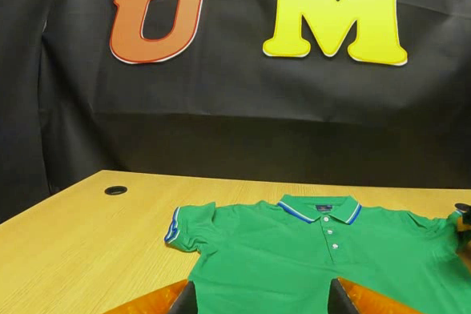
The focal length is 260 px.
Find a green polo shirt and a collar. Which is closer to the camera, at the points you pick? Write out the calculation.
Green polo shirt: at (259, 240), depth ≈ 38.2 cm
Collar: at (299, 206), depth ≈ 49.3 cm
Compare the depths: 38.2 < 49.3
Closer: green polo shirt
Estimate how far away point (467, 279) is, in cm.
24.5
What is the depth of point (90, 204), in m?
0.46
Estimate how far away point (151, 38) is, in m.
0.51
